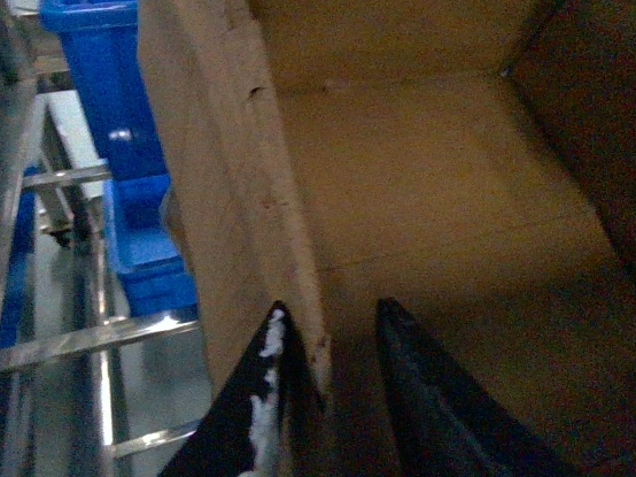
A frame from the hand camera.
(1) I'm aiming for the blue crate at pixel [107, 29]: left or right from here?
Solution: left
(2) lateral delta fingertips to the brown cardboard box at pixel [424, 189]
Measure in mm. Use signs: + is right.
Solution: +80
(3) i need the depth for the brown cardboard box at pixel [424, 189]
Measure in mm.
Solution: 320
